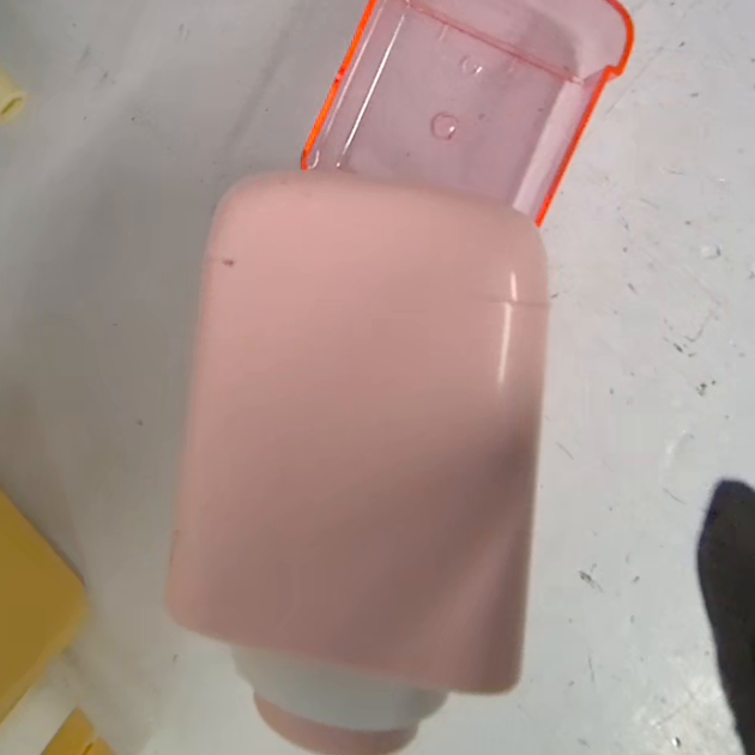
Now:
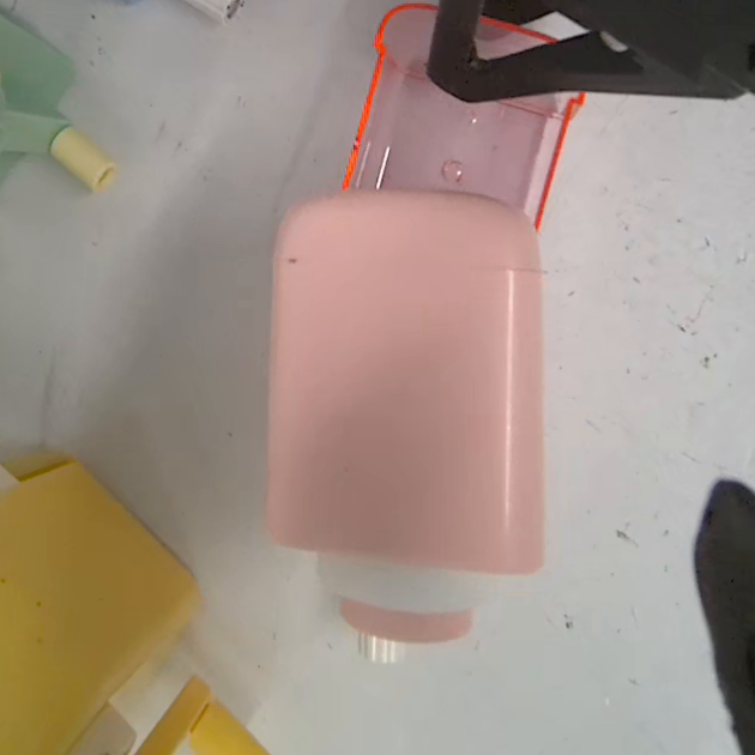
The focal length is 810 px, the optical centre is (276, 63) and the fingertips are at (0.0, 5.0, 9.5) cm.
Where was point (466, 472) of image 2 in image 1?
[434, 561]
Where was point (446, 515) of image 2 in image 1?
[400, 613]
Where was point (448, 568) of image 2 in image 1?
[397, 677]
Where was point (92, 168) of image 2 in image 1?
out of view
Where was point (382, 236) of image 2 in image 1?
[346, 242]
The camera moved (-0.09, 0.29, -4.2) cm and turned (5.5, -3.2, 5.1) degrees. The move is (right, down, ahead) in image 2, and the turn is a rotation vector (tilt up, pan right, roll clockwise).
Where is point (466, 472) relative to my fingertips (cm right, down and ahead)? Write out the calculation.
In image 1: (434, 561)
Lens distortion: small
Without the rotation = (434, 561) rotated by (-5.5, 3.2, -5.1) degrees = (545, 664)
Shift in y = 664 - 472 = 192 px
Pixels from centre = 664 - 63 = 601 px
Depth = (focal length * move down - pixels from centre * move ahead) / shift = (810 * 0.29 - 601 * (-4.2)) / 192 = (234.9 - (-2524.2)) / 192 = 2759.1 / 192 = 14.4 cm
Right of the camera ≈ 3.4 cm
Down from the camera ≈ 6.8 cm
From the fingertips = (right, down, depth) - fingertips = (3.4, 6.8, 14.4) - (0.0, 5.0, 9.5) = (3.4, 1.8, 4.9) cm
Between the fingers? no
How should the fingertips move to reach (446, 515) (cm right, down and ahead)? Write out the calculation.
In image 1: (400, 613)
Lens distortion: small
Without the rotation = (400, 613) rotated by (-5.5, 3.2, -5.1) degrees = (514, 726)
Shift in y = 726 - 515 = 211 px
Pixels from centre = 726 - 63 = 663 px
Depth = (focal length * move down - pixels from centre * move ahead) / shift = (810 * 0.29 - 663 * (-4.2)) / 211 = (234.9 - (-2784.6)) / 211 = 3019.5 / 211 = 14.3 cm
Right of the camera ≈ 3.0 cm
Down from the camera ≈ 7.5 cm
From the fingertips = (right, down, depth) - fingertips = (3.0, 7.5, 14.3) - (0.0, 5.0, 9.5) = (3.0, 2.5, 4.8) cm
Between the fingers? no
